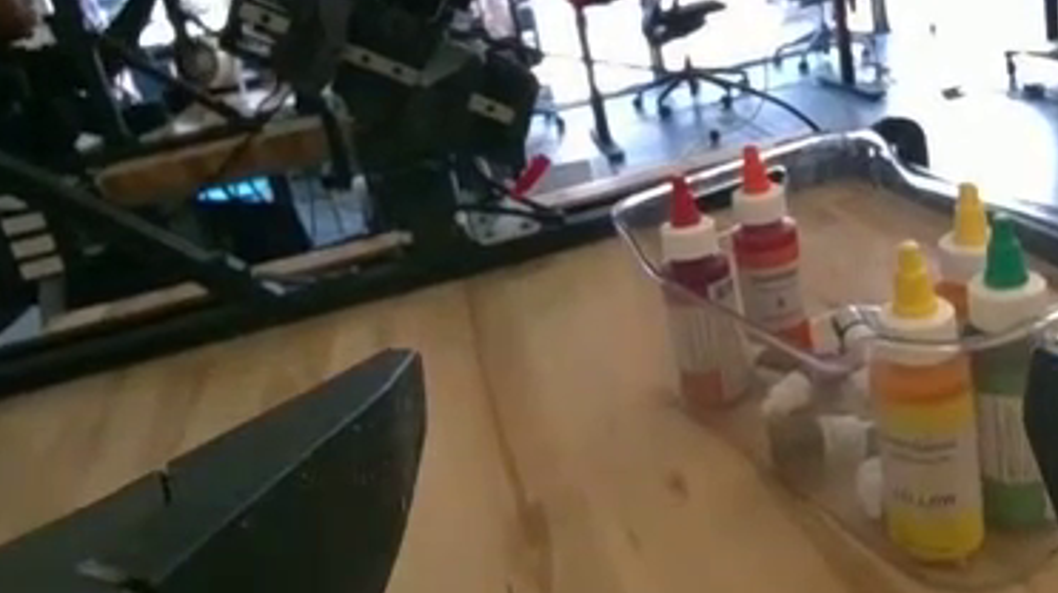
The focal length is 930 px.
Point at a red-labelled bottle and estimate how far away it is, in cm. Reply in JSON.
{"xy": [768, 255], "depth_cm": 48.6}
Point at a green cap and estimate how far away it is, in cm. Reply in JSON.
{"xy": [1002, 275], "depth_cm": 33.4}
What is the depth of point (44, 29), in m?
1.947
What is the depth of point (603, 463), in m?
0.454
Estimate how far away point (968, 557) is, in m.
0.337
